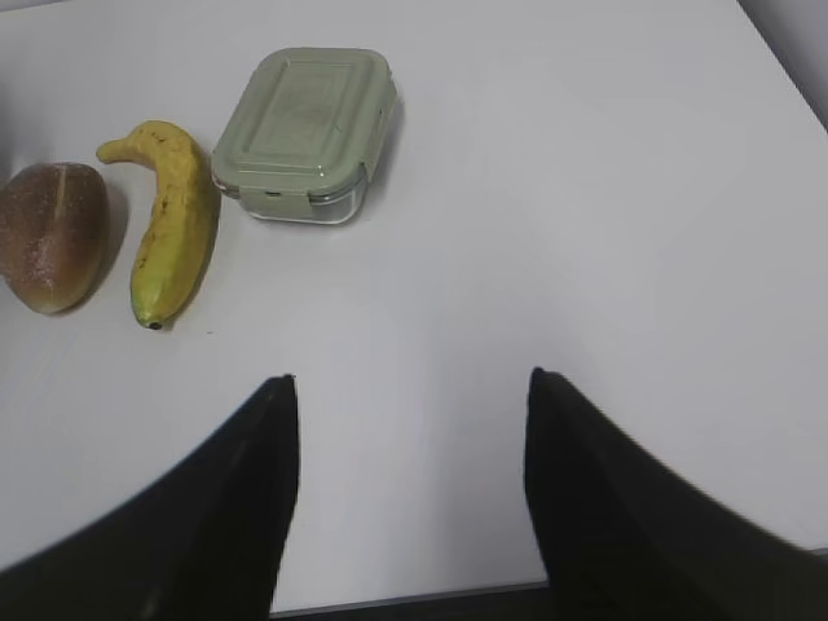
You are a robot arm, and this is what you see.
**from the fingertips, is the small oval golden-brown bread roll seen at (51, 234) under 20 cm away**
no

